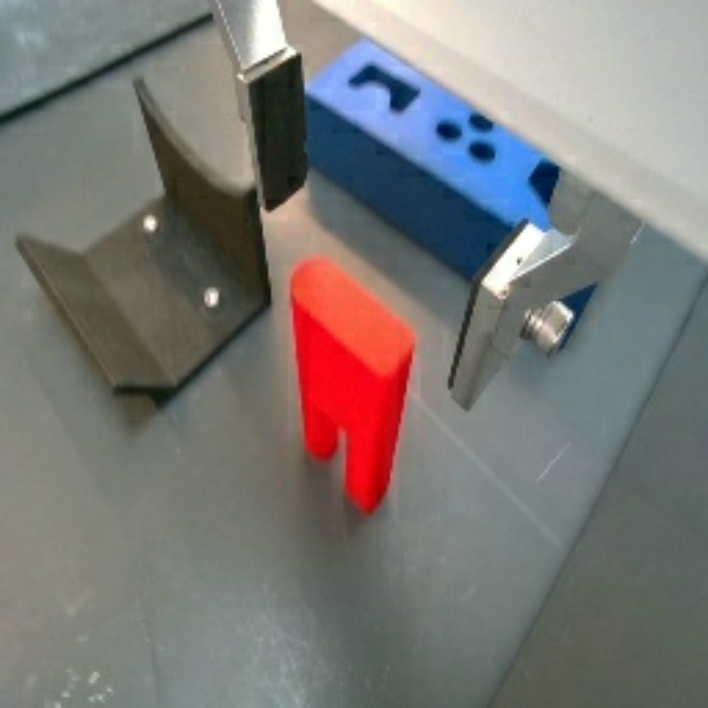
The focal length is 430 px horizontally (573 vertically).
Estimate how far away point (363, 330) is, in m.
0.159
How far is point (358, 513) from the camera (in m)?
0.234
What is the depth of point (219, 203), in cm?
26.6
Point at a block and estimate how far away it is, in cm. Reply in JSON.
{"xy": [355, 355], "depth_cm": 15.5}
